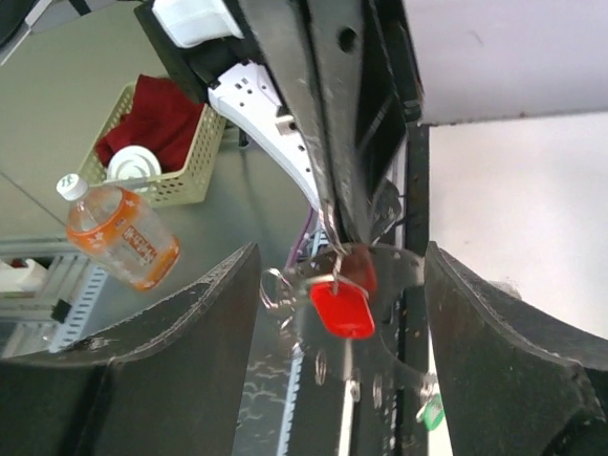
(1) Any idea how wide the orange bottle is (inches)? Tell me briefly.
Solution: 3.8 in or so.
(2) I want to know how far the basket located at (176, 188) is from the orange bottle located at (117, 231). (in inches) Tell me briefly.
Solution: Approximately 6.6 in.
(3) Can you tell how far the orange bottle is from the camera (inches)? Tell me briefly.
Solution: It's about 22.8 in away.
(4) wondering how long the orange bottle is
(in inches) Tell me briefly.
Solution: Around 7.5 in long.
(5) Depth of the basket from the viewer (inches)? Tell me briefly.
Solution: Close to 28.9 in.
